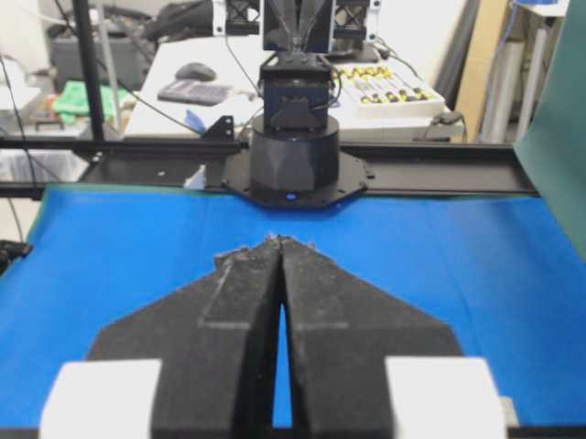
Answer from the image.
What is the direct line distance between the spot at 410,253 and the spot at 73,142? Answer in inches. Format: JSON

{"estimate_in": 22.5}

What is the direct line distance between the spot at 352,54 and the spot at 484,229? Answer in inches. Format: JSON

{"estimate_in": 34.5}

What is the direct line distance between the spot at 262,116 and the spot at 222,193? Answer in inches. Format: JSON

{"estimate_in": 4.8}

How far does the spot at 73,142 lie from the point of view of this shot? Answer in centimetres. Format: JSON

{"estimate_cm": 95.0}

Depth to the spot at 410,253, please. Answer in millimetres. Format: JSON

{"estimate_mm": 706}

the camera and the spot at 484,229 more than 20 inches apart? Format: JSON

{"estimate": true}

